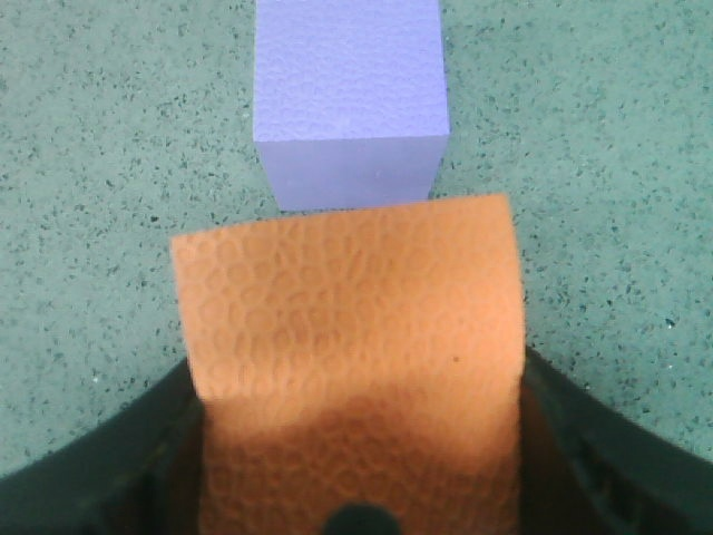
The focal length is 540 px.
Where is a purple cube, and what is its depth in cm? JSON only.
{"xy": [350, 122], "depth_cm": 16.7}
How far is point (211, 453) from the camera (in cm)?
9.0
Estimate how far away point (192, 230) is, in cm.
22.0
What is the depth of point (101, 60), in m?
0.244
